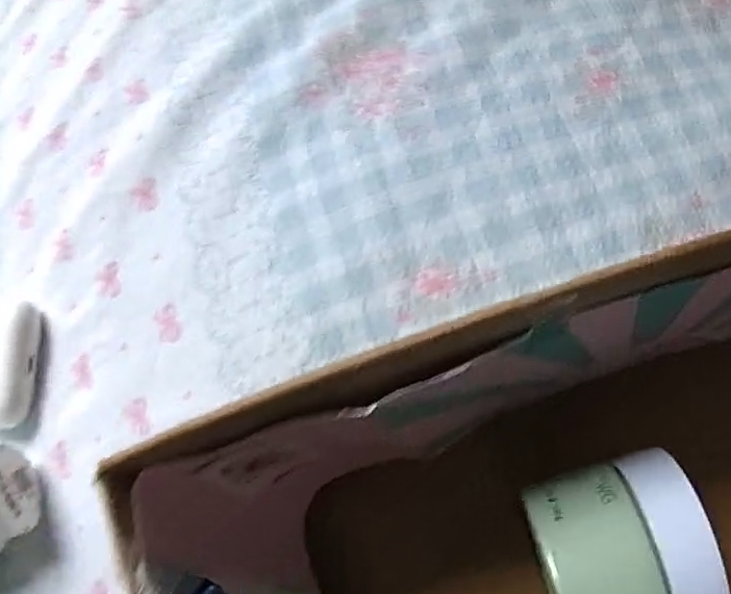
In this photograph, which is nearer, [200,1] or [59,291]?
[59,291]

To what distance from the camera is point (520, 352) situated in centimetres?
14.1

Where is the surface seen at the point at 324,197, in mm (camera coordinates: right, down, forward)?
(-17, -40, 252)

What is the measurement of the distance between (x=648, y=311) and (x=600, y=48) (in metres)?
0.16

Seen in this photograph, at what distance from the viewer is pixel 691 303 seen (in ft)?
0.47

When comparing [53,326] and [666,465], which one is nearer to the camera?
[666,465]

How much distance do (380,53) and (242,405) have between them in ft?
0.61

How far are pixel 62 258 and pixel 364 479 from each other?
0.577ft

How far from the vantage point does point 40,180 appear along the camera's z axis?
29.3 centimetres

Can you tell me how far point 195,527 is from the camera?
153 mm

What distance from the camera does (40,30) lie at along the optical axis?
0.33m

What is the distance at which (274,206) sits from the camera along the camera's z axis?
0.26 metres

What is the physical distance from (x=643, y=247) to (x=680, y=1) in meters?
0.13

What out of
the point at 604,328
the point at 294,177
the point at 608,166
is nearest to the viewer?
the point at 604,328

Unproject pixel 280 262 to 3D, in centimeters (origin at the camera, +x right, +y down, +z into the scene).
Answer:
(-3.3, -1.4, 24.9)

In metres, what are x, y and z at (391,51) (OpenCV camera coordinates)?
(0.007, -0.107, 0.266)

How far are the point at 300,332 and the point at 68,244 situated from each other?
128 mm

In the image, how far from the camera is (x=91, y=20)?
1.048 ft

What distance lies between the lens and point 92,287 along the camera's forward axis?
0.27 m

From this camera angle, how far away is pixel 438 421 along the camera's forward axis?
0.17 metres

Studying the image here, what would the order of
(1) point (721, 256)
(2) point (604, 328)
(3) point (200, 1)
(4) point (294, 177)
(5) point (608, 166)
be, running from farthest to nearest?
1. (3) point (200, 1)
2. (4) point (294, 177)
3. (5) point (608, 166)
4. (2) point (604, 328)
5. (1) point (721, 256)

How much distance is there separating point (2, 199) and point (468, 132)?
237mm

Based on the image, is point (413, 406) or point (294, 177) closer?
point (413, 406)
